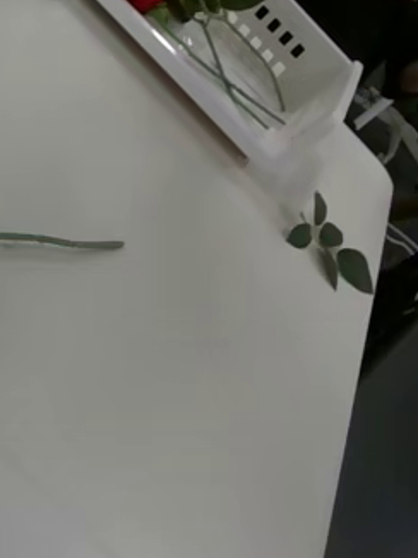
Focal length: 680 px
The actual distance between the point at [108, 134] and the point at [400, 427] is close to 189 centimeters.
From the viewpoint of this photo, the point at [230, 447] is 53 centimeters away.
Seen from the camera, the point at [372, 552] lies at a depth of 186 centimeters.
